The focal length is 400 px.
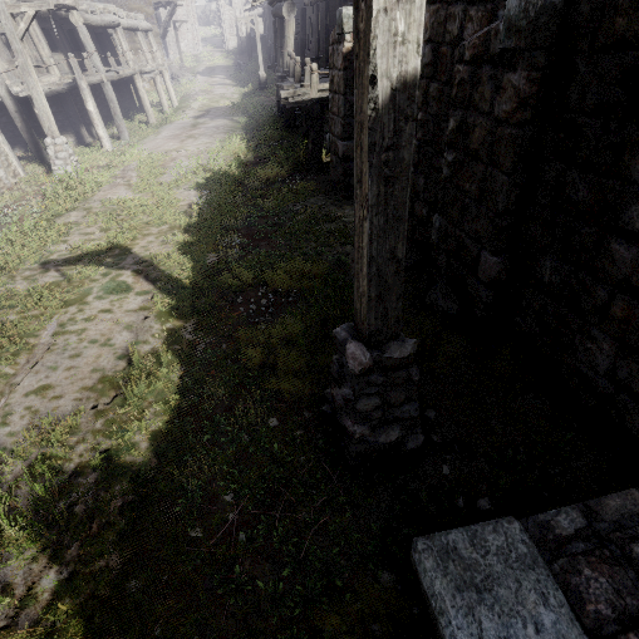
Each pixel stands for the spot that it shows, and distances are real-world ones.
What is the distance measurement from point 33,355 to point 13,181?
1161 cm

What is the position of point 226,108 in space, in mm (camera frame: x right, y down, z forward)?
(-5766, -12913, 24285)

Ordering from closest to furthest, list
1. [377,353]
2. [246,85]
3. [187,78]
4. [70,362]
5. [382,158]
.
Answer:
[382,158] → [377,353] → [70,362] → [246,85] → [187,78]

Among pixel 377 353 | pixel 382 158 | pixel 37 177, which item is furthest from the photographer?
pixel 37 177

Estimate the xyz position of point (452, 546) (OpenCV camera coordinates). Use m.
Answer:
(0.82, 1.41, 2.55)

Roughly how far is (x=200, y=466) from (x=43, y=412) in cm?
197

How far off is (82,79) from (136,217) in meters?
10.9

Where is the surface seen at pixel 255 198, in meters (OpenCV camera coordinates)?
(-1.66, -3.05, 10.10)

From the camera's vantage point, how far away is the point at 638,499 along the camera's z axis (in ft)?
9.34

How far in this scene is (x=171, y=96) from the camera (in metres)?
27.7

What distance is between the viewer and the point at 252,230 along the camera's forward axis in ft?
27.7

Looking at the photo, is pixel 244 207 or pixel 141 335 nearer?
pixel 141 335

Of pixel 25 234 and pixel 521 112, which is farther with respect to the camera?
pixel 25 234

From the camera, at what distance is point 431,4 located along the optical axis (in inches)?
207

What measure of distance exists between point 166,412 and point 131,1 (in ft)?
133

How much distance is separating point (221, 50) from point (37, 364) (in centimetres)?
6248

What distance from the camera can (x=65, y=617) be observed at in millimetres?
2726

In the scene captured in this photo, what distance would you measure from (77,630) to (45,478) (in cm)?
117

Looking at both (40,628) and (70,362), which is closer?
(40,628)

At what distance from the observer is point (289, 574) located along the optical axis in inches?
121

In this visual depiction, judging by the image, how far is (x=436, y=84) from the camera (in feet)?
18.0

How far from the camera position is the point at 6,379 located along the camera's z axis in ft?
15.6

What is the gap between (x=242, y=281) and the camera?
6.67 metres
